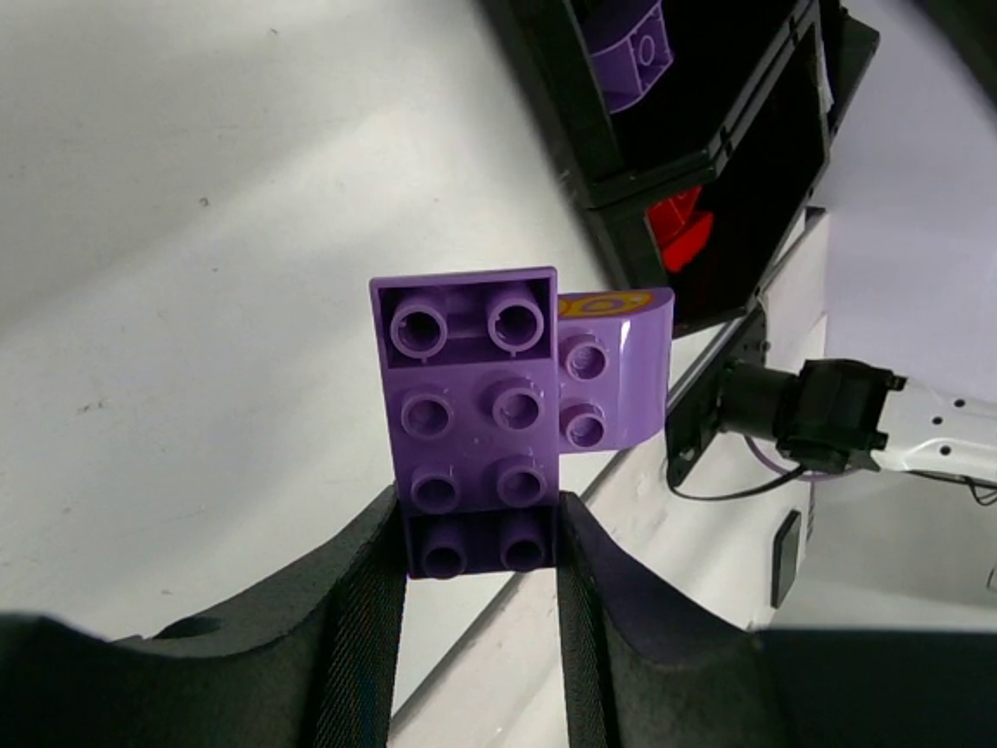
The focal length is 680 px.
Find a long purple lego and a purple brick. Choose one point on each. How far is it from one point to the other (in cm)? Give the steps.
Long purple lego: pixel (506, 373), depth ~ 11.8 cm
Purple brick: pixel (613, 333), depth ~ 13.4 cm
Offset across the image ~ 2.3 cm
Depth offset = 13.4 - 11.8 = 1.6 cm
Total distance = sqrt(offset across the image**2 + depth offset**2) = sqrt(2.3**2 + 1.6**2) = 2.8 cm
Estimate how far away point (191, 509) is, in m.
0.251
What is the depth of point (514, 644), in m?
0.449
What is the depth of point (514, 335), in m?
0.117
